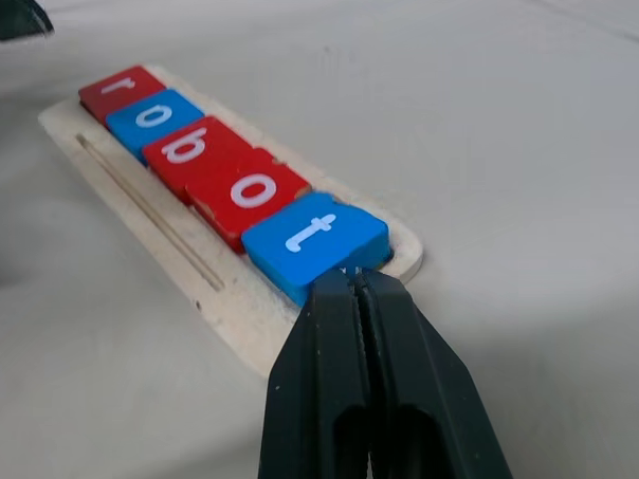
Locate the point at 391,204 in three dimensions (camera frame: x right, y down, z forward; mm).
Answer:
(23, -11, 133)

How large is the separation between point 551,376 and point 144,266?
4.39 inches

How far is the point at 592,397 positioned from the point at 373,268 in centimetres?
5.8

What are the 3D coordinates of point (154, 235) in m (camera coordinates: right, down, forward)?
(-0.052, -0.001, 0.132)

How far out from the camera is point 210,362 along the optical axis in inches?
4.06

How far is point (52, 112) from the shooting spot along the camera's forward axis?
185mm

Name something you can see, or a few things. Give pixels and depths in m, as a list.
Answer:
- wooden tray [147,213]: 0.139 m

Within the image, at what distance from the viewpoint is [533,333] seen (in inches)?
3.98

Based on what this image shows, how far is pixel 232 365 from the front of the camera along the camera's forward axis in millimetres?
102

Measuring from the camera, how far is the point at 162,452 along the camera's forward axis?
90 mm

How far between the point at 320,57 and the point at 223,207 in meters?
0.112

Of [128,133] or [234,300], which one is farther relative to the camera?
[128,133]

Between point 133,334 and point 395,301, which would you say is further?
point 133,334

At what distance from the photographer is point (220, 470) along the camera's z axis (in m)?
0.087

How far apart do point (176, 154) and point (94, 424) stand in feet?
0.293

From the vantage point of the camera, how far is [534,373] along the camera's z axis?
9.5 cm

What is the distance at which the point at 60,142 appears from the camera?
0.170m

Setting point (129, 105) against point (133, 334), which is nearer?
point (133, 334)
